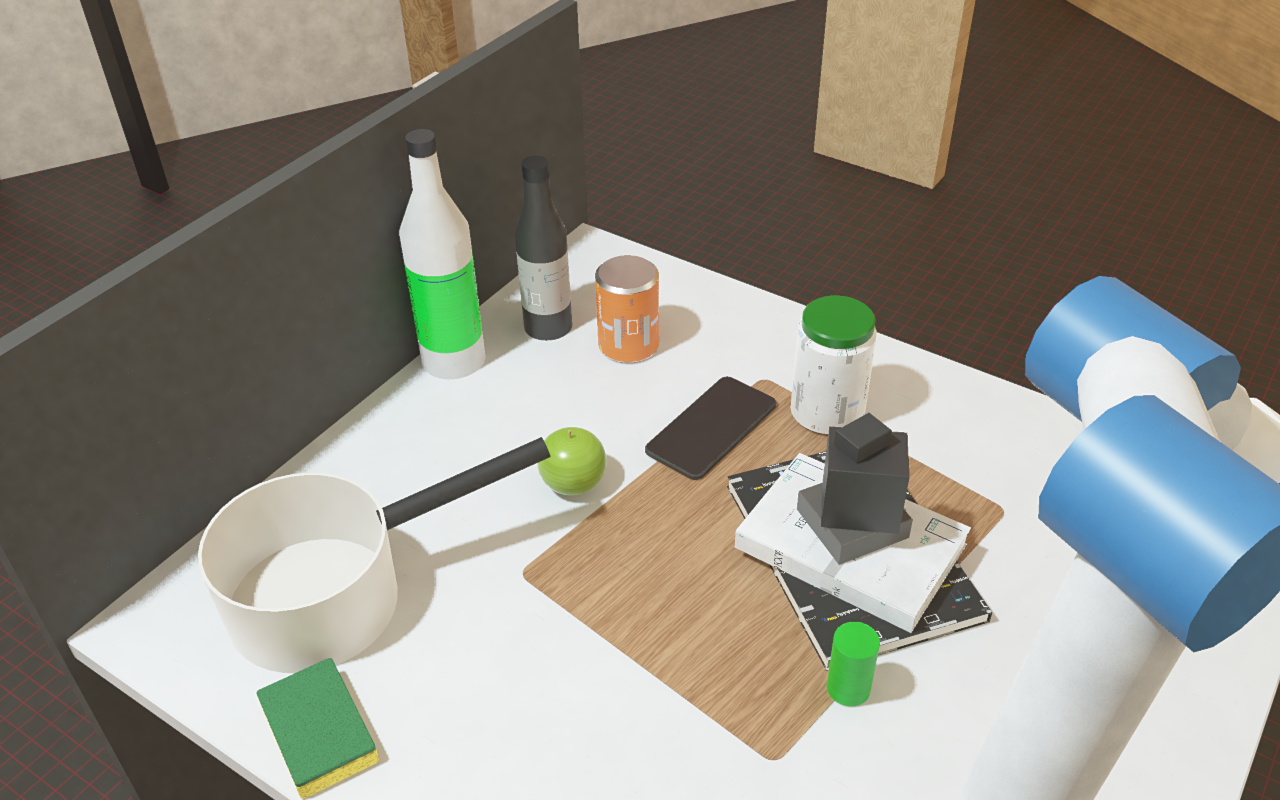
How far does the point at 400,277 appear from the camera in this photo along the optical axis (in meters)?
1.386

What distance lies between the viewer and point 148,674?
3.712 feet

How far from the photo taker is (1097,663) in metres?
0.580

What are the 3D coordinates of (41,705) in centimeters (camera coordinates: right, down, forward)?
(-109.0, 55.6, 222.1)

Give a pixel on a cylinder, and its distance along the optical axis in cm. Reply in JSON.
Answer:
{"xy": [852, 663], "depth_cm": 105.1}

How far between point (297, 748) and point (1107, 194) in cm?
301.3

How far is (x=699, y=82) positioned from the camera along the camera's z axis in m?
3.959

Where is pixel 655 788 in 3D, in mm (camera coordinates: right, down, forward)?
(13, 331, 1038)

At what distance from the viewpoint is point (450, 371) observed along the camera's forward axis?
56.24 inches

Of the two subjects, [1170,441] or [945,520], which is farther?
[945,520]

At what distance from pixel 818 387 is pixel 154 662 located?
71.6 centimetres

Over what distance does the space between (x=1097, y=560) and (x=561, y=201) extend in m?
1.151

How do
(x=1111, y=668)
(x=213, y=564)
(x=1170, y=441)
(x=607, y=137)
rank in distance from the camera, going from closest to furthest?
(x=1170, y=441) < (x=1111, y=668) < (x=213, y=564) < (x=607, y=137)

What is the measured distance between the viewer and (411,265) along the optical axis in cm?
133.8

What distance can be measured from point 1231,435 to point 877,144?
288.0cm

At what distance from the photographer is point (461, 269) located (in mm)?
1346

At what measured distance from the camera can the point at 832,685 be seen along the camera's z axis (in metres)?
1.089

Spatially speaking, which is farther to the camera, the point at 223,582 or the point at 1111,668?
the point at 223,582

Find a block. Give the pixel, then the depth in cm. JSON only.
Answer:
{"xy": [862, 437], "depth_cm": 111.2}
